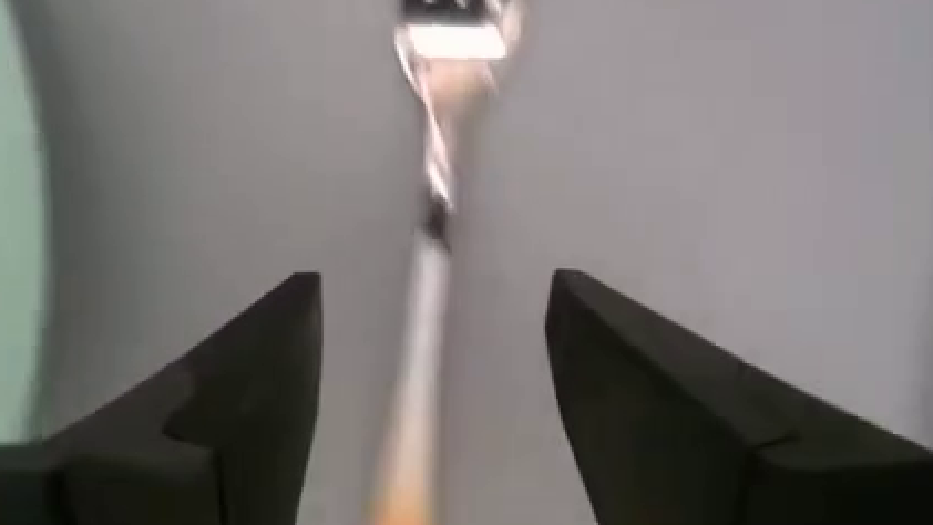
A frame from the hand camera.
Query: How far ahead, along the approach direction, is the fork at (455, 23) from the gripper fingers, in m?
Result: about 0.06 metres
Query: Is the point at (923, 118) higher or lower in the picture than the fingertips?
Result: higher
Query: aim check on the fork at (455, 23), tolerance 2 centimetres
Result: no
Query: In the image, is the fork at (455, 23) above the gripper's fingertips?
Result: yes
